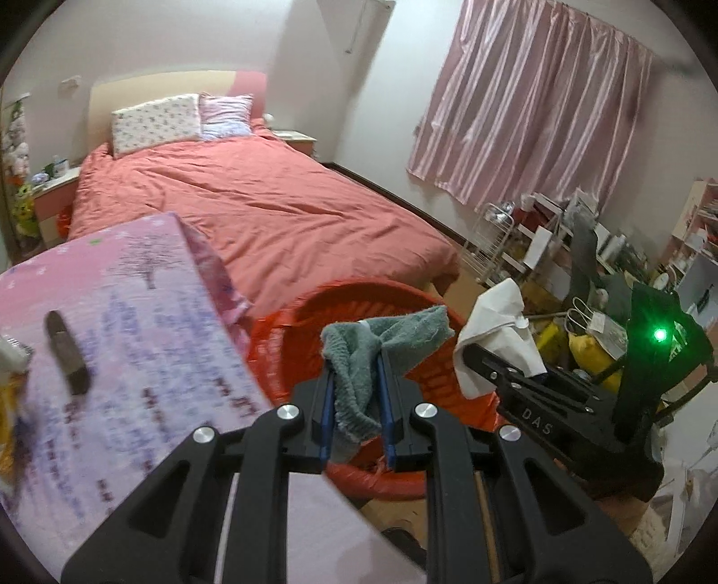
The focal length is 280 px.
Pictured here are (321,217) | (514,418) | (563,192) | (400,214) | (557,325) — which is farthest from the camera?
(563,192)

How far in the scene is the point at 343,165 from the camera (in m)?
2.997

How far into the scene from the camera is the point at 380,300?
38.9 centimetres

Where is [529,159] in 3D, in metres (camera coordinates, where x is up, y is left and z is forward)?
(1.065, -1.363, 1.690)

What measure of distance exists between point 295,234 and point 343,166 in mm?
2478

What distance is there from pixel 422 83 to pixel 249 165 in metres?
1.923

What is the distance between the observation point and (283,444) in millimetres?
64

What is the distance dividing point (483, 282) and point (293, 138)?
2.003m

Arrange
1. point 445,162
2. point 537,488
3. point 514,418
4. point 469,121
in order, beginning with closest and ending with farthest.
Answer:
point 537,488 → point 514,418 → point 469,121 → point 445,162

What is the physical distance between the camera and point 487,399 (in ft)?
0.951

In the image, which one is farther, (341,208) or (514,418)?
(341,208)

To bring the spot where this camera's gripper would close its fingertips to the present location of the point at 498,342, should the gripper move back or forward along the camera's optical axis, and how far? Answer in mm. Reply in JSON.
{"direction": "forward", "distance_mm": 49}

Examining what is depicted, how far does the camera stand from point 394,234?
1059 millimetres

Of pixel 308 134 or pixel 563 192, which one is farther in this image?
pixel 308 134

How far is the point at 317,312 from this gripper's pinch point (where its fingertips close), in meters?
0.215

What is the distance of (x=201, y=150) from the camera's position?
1.355 meters

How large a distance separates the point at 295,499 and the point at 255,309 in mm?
499

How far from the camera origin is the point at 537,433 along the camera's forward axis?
0.345ft

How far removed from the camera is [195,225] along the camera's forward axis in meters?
0.785

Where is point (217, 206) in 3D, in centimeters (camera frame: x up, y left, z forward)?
(33.2, 53.1, 91.6)

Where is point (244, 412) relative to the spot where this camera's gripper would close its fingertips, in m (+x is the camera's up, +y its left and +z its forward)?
(-0.059, 0.089, 0.060)

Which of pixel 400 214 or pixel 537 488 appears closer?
pixel 537 488

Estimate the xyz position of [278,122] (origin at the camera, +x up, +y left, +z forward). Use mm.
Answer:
(1634, 760, 2189)

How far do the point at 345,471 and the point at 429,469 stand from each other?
160mm

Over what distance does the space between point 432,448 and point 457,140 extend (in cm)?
253.7

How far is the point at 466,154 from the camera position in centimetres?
200.3

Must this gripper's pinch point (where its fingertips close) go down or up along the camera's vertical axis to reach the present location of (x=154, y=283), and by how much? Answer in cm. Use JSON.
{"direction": "up", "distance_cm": 4.7}
